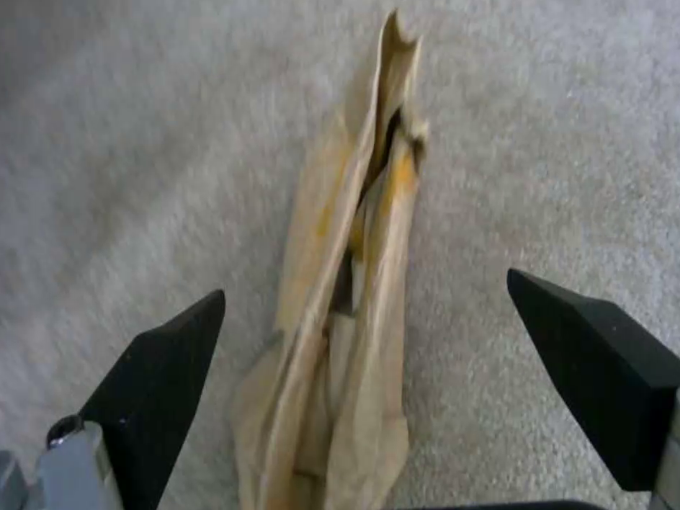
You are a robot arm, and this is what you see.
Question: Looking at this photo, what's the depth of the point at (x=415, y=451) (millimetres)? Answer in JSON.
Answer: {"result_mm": 166}

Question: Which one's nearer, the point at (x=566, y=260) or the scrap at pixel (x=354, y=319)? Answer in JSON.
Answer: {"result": "scrap at pixel (x=354, y=319)"}

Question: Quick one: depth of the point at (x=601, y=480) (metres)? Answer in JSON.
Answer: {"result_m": 0.169}

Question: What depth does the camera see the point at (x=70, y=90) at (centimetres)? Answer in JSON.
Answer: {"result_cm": 20.8}

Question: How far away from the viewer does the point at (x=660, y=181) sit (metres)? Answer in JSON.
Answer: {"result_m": 0.221}

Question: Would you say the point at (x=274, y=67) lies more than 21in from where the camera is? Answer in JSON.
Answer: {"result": false}

